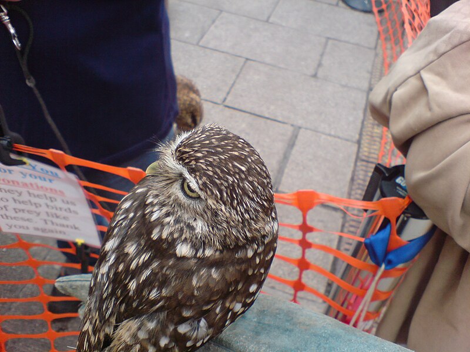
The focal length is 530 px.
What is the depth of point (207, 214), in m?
0.829
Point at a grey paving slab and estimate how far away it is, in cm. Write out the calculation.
Position in the image: (299, 100)
Opposite edges: (235, 83), (362, 117)
Size in the image = sqrt((362 - 235)^2 + (117 - 83)^2) = 131 px
Actual size: about 52.3 cm
Distance from the camera = focal length * actual size / size in the image = 530 * 52.3 / 131 = 211.6 cm
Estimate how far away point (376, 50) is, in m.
2.431
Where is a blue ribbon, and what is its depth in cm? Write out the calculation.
Position in the image: (396, 254)
Opposite edges: (367, 251), (430, 239)
Size in the image = sqrt((430 - 367)^2 + (251 - 239)^2) = 64 px
Actual size: about 11.6 cm
Distance from the camera = focal length * actual size / size in the image = 530 * 11.6 / 64 = 96.1 cm
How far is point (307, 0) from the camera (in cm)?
273.0
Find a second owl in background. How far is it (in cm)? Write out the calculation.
Position in the image: (188, 105)
Opposite edges: (187, 78), (188, 130)
Size in the image = sqrt((188 - 187)^2 + (130 - 78)^2) = 52 px
Actual size: about 14.7 cm
Distance from the camera = focal length * actual size / size in the image = 530 * 14.7 / 52 = 149.8 cm
